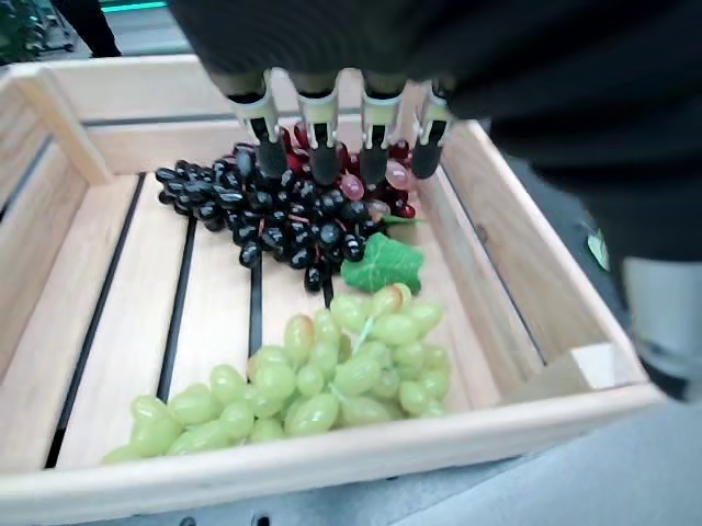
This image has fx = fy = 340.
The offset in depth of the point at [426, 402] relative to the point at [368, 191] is -13.6 centimetres.
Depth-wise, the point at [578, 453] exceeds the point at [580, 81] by 23.3 centimetres.
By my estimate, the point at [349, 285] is 31.8 centimetres from the camera.
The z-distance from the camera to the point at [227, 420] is 20.3 centimetres.
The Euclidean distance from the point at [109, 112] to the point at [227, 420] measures 34.2 centimetres.
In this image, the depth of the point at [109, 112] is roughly 34.8 centimetres.
